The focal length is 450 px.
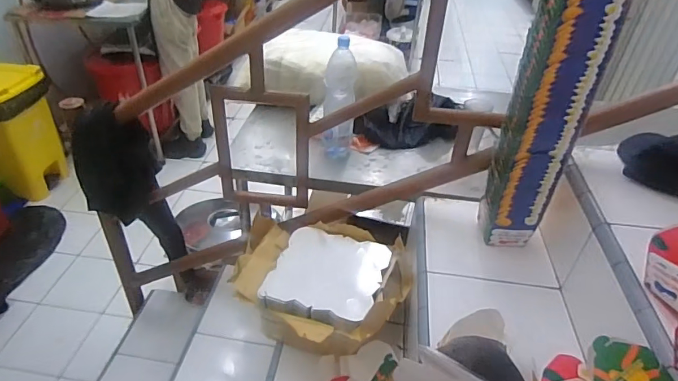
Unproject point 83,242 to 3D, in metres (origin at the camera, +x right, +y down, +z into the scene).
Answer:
(-1.181, 0.241, 1.976)

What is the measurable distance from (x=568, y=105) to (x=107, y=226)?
124.9 centimetres

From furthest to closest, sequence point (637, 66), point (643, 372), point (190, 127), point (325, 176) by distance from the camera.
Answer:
point (190, 127) → point (637, 66) → point (325, 176) → point (643, 372)

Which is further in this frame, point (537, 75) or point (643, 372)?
point (537, 75)

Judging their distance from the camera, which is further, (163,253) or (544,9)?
(163,253)

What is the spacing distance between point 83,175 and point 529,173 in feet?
3.623

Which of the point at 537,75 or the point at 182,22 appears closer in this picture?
the point at 537,75

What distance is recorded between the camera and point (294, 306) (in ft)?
3.047

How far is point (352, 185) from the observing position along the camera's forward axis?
50.43 inches

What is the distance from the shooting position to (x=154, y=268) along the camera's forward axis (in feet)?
4.735

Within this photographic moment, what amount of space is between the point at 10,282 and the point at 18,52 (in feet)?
4.056

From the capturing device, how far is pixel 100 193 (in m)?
1.224

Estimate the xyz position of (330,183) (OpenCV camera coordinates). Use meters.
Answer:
(-0.029, -0.019, 1.280)

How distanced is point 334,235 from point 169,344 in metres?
0.730

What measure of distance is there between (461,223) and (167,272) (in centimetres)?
99.0

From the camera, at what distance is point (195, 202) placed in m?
1.611

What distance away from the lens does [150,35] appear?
2314 millimetres

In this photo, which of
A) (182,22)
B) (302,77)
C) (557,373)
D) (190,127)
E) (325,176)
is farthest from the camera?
(190,127)

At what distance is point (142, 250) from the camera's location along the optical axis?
138.3 centimetres

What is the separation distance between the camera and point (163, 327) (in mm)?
1425

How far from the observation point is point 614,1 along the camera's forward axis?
718 millimetres

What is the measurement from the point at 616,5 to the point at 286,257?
0.763 m

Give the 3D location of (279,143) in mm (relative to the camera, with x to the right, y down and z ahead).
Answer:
(-182, -138, 1344)
